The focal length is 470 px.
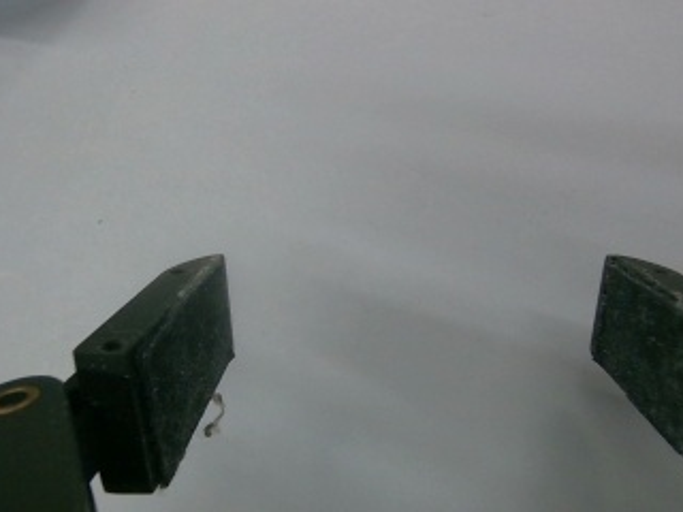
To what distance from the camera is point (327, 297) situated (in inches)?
4.98

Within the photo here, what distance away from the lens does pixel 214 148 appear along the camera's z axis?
0.161 metres

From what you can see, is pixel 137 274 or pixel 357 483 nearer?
pixel 357 483

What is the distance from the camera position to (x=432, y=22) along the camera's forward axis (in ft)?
0.527

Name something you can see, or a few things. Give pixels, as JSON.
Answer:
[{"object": "tiny pale thread", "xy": [216, 419]}]

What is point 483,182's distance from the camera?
12.9cm

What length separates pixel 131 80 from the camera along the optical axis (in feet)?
0.618

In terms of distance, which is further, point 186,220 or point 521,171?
point 186,220

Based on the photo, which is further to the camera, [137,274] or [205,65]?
[205,65]

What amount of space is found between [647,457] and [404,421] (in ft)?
0.171

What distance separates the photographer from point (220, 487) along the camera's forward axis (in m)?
0.113

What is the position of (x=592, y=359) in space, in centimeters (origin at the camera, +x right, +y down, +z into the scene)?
(5.8, 2.4, 10.3)

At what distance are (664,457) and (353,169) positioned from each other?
0.107 meters

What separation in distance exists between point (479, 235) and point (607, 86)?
0.203 ft

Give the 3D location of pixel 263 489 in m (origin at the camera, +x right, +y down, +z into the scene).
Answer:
(-0.018, 0.055, 0.110)

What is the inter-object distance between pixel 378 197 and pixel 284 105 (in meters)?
0.053

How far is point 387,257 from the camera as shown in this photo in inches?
5.01

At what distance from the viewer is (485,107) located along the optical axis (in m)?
0.140
